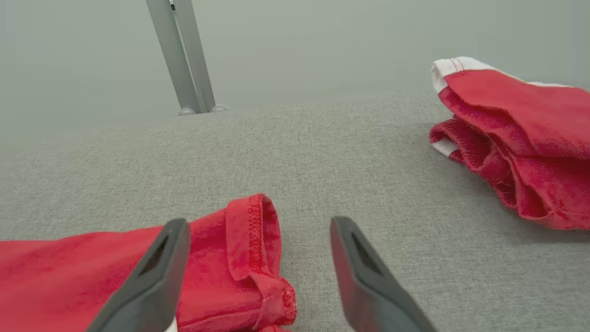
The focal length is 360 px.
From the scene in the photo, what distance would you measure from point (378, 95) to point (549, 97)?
0.167m

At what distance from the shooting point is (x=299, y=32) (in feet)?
2.108

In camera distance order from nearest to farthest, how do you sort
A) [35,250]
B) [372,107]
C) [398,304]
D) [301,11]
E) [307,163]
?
[398,304]
[35,250]
[307,163]
[372,107]
[301,11]

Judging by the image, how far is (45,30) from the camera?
62.3 centimetres

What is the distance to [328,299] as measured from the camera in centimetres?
19.3

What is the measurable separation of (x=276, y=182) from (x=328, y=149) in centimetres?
6.1

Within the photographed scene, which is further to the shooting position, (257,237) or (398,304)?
(257,237)

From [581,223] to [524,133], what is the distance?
2.25 inches

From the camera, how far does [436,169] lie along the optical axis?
0.923 feet

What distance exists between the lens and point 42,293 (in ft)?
0.608

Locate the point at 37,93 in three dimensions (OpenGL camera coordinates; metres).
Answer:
(-0.537, 0.155, -0.691)

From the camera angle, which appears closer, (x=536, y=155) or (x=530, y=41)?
(x=536, y=155)

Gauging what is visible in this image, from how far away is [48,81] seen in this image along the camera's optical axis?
2.225ft

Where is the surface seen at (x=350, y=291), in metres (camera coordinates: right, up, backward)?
(0.013, -0.030, -0.086)

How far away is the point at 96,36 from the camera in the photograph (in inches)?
25.05

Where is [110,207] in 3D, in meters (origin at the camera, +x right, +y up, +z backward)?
(-0.147, -0.033, -0.267)

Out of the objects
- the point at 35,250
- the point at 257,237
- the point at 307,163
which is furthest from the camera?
the point at 307,163

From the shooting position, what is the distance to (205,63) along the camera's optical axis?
0.670m

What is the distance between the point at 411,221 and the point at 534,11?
1.897 feet

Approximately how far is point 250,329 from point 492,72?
23.9 centimetres

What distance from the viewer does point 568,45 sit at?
2.203 ft

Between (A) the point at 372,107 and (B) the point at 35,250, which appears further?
(A) the point at 372,107

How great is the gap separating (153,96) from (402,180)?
1.935ft
